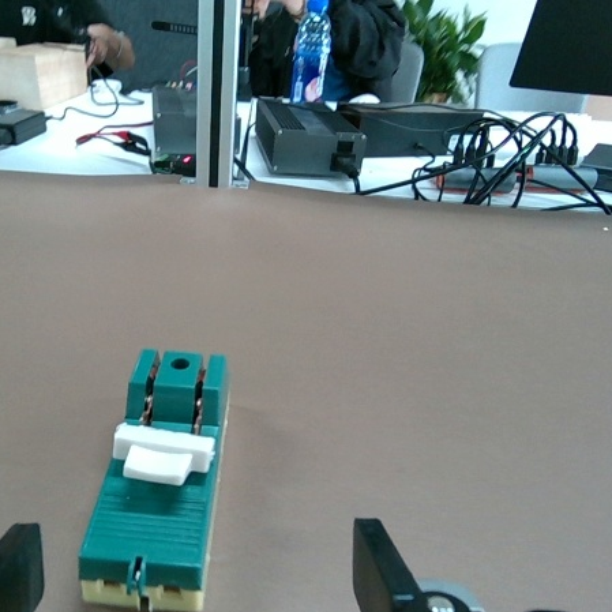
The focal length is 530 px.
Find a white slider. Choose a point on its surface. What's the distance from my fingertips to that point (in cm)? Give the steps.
Where the fingertips would meet: at (200, 532), depth ≈ 16.4 cm
White slider: at (161, 453), depth ≈ 19.6 cm
Forward = object depth - fingertip depth = 19.6 - 16.4 = 3.2 cm
Right of the fingertips ≈ -1.6 cm
Down from the fingertips ≈ -1.8 cm
Total distance = sqrt(forward^2 + right^2 + down^2) = sqrt(3.2^2 + (-1.6)^2 + (-1.8)^2) = 4.0 cm
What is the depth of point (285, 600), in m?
0.194
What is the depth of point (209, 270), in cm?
42.5
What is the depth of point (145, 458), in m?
0.192
